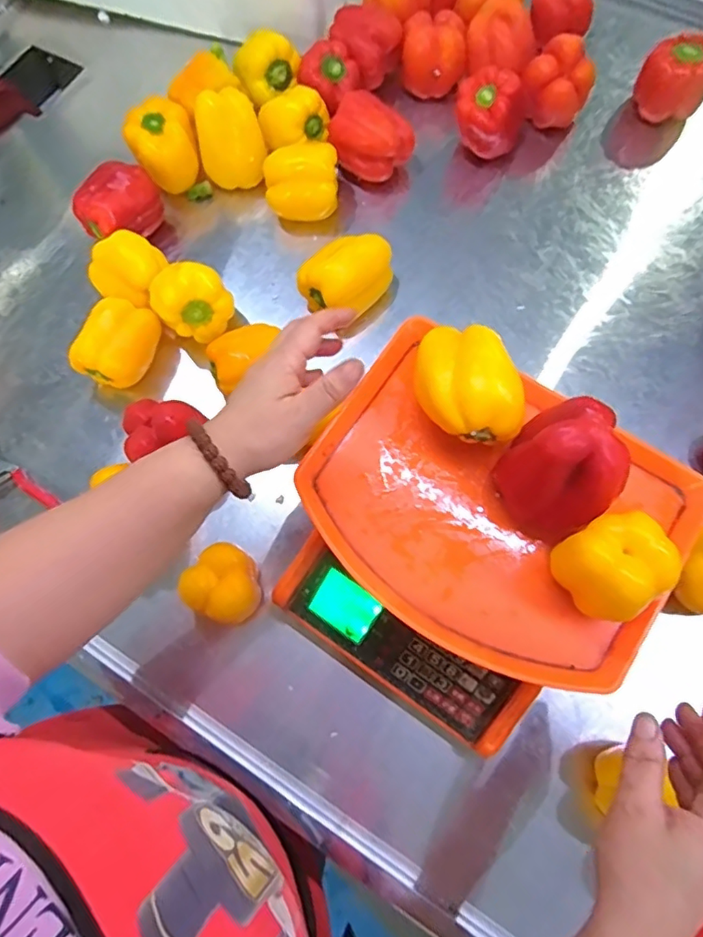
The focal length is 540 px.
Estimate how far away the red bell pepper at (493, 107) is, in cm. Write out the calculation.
Opposite edges: (489, 66), (489, 161)
Physical size ≈ 11.3 cm
Apparent size = 161 − 66 = 95 px
Depth = focal length × physical size / apparent size = 540 × 11.3 / 95 = 64.2 cm
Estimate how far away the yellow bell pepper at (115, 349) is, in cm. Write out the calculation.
Opposite edges: (147, 308), (104, 386)
Physical size ≈ 9.5 cm
Apparent size = √((147 − 104)² + (386 − 308)²) = 89 px
Depth = focal length × physical size / apparent size = 540 × 9.5 / 89 = 57.6 cm
